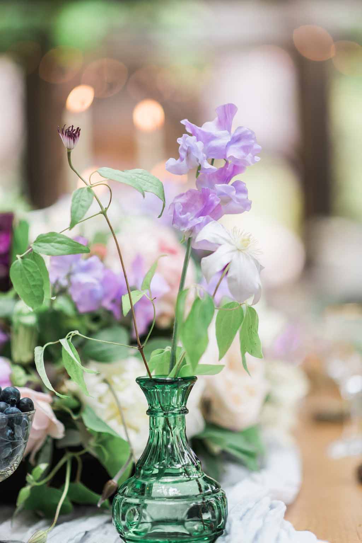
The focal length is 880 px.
How long is the white clematis flower at (x=233, y=256) at its longest point?
5.5 cm.
Which object is bigger overall: the cream colored flower at (x=130, y=400) or the purple sweet pea flower at (x=144, y=301)?
The cream colored flower.
Distance from camera: which is greater, the purple sweet pea flower at (x=144, y=301) or the white clematis flower at (x=233, y=256)?
The purple sweet pea flower.
For a two-finger grasp, how wide is the thin flower stem at (x=122, y=265)?
0.2 cm.
